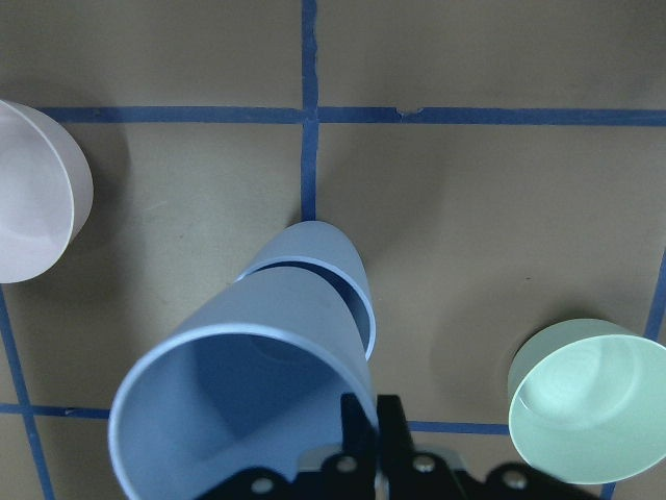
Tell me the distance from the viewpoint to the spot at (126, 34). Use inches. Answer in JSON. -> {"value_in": 11.6}
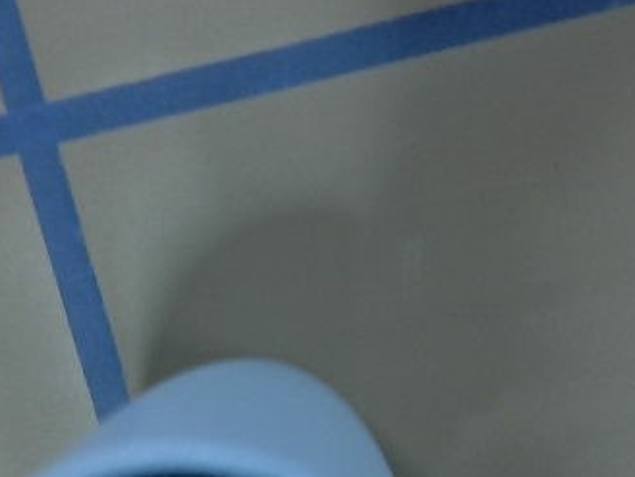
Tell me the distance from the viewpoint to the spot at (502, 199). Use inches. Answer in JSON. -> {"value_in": 8.9}
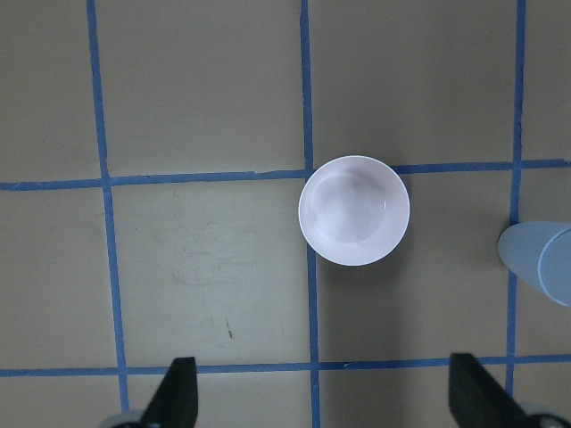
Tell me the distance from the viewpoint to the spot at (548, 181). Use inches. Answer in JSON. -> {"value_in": 18.9}
